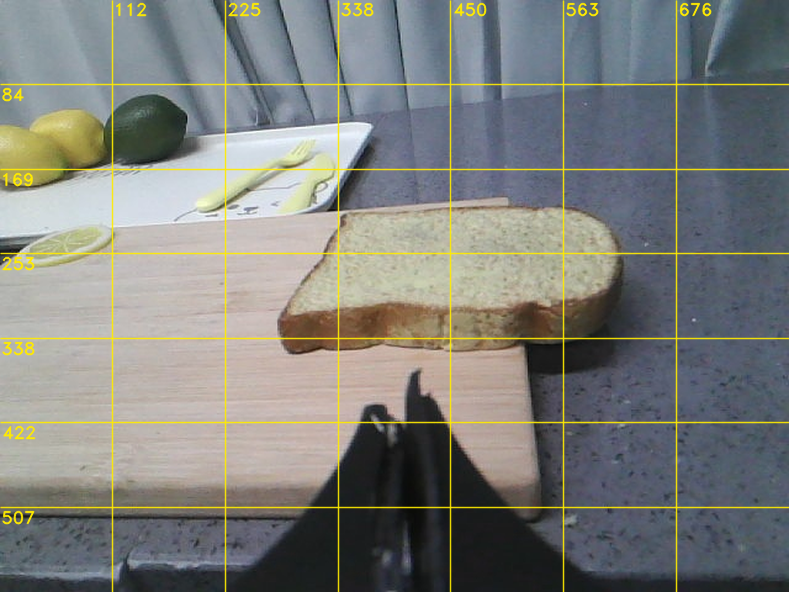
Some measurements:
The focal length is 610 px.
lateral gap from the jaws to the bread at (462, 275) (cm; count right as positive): +3
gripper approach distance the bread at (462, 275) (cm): 16
